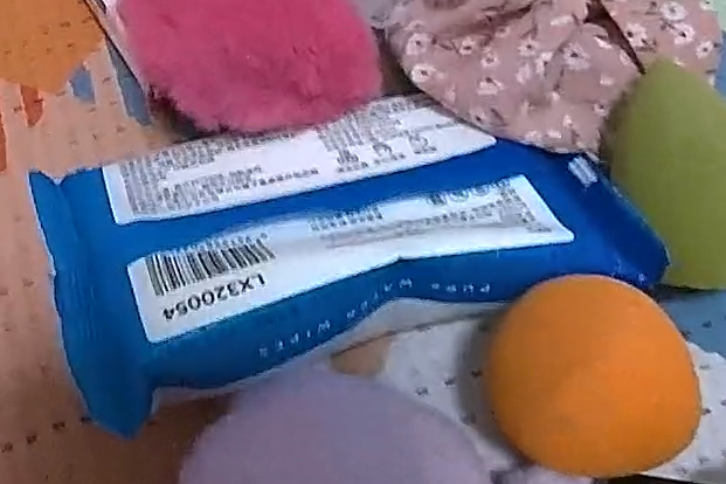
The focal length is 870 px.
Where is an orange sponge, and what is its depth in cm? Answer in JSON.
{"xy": [589, 377], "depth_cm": 16.6}
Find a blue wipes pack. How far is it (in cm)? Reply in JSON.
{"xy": [212, 261], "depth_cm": 16.9}
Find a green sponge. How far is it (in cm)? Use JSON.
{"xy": [686, 156], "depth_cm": 18.9}
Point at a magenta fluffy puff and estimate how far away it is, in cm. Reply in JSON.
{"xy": [239, 28], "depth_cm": 18.5}
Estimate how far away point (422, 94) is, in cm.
21.9
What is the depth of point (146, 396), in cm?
16.0
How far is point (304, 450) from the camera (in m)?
0.147
